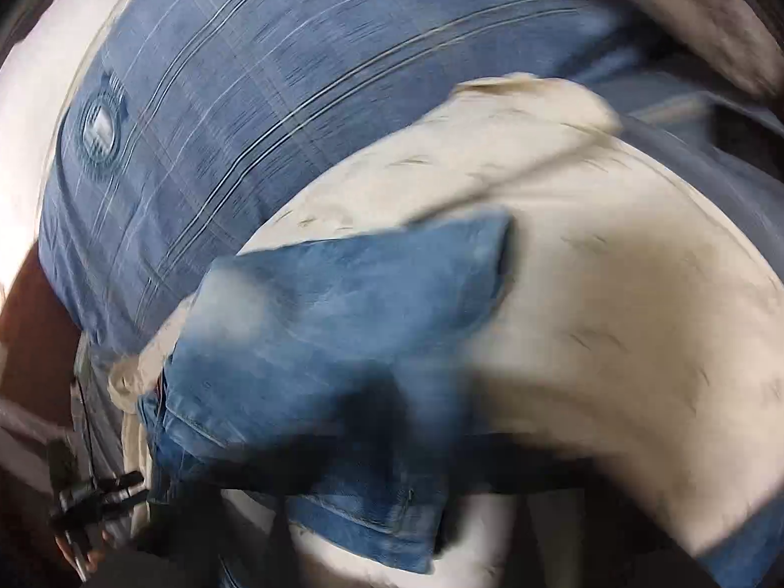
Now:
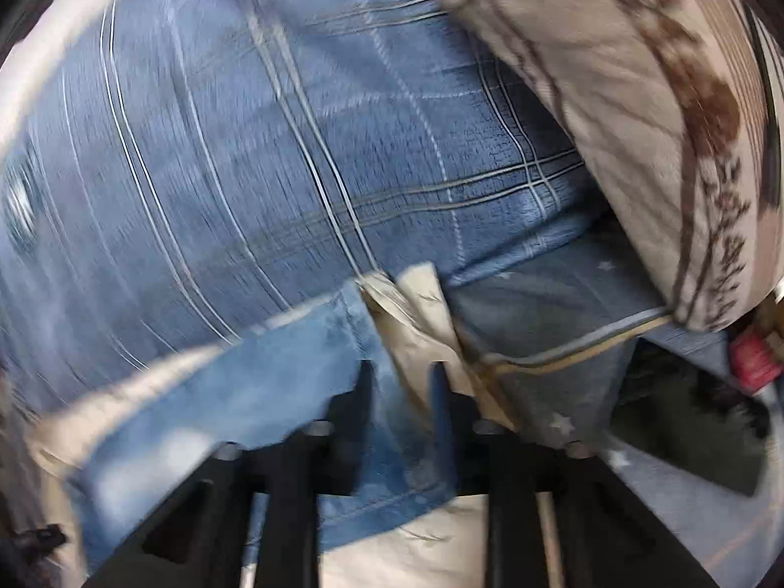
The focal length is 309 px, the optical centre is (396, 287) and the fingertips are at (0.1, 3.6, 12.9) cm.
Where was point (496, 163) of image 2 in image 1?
out of view
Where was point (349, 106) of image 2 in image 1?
out of view
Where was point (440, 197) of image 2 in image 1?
[511, 13]
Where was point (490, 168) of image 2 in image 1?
out of view
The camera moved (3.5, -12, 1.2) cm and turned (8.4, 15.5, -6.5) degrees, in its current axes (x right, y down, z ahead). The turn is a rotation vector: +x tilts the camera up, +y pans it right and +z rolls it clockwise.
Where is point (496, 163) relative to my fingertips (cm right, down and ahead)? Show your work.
In image 1: out of view, so can't triangulate
Depth by eye ≈ 18.7 cm
Right of the camera ≈ 6.7 cm
Down from the camera ≈ -8.3 cm
Offset = (right, down, depth) - fingertips = (6.7, -8.3, 18.7) - (0.1, 3.6, 12.9) = (6.6, -11.9, 5.8) cm
Between the fingers? no
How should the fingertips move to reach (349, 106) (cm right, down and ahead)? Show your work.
In image 1: out of view, so can't triangulate
Depth by eye ≈ 16.3 cm
Right of the camera ≈ -2.9 cm
Down from the camera ≈ -11.0 cm
Offset = (right, down, depth) - fingertips = (-2.9, -11.0, 16.3) - (0.1, 3.6, 12.9) = (-3.0, -14.6, 3.4) cm
Between the fingers? no
